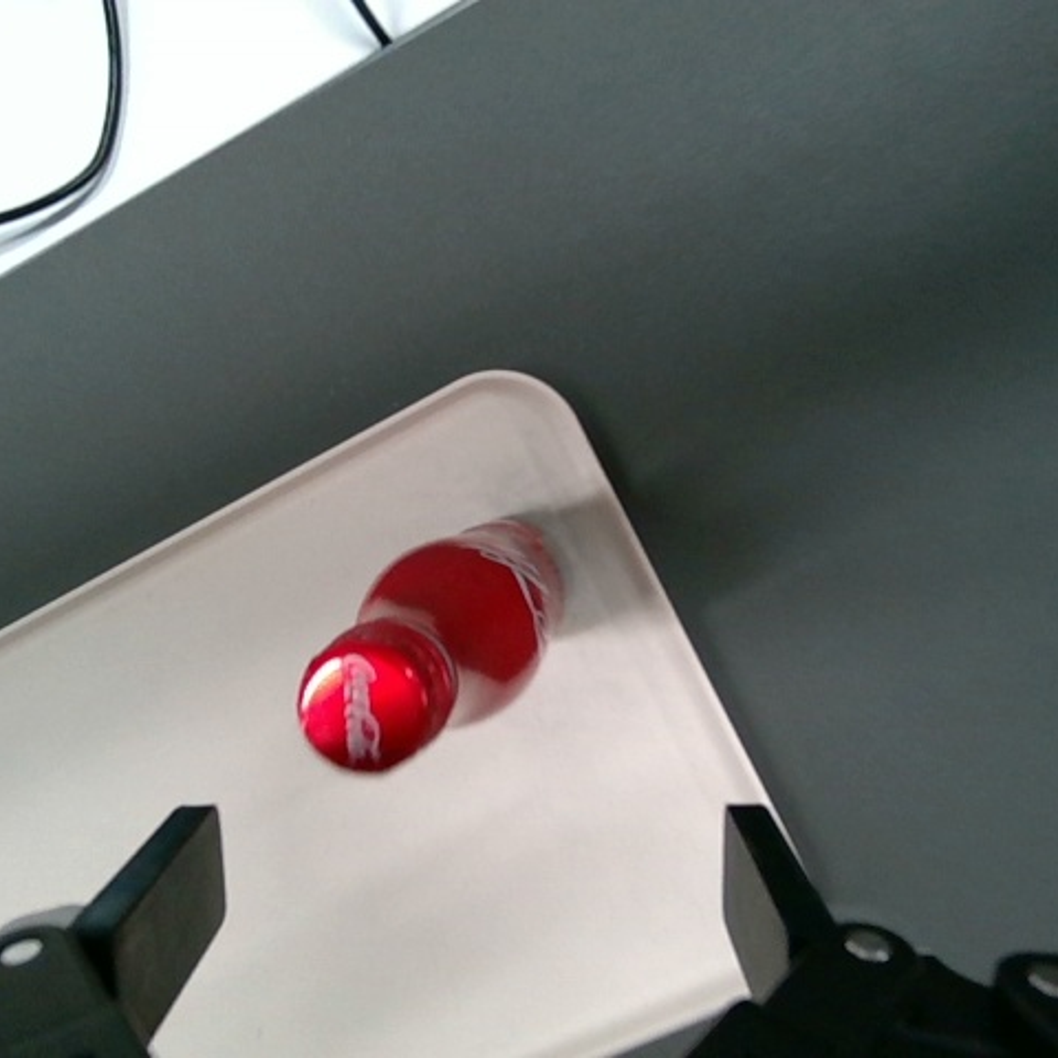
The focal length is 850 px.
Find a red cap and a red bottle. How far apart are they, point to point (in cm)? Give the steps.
Red cap: pixel (382, 688), depth ~ 15.8 cm
Red bottle: pixel (455, 622), depth ~ 20.1 cm
Difference in the image plane ~ 1.3 cm
Depth difference = 20.1 - 15.8 = 4.3 cm
Straight-line distance = sqrt(difference in the image plane**2 + depth difference**2) = sqrt(1.3**2 + 4.3**2) = 4.5 cm
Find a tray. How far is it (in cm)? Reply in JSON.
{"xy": [510, 893], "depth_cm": 34.3}
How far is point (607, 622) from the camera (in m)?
0.33
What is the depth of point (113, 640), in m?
0.35
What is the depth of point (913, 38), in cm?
31.0
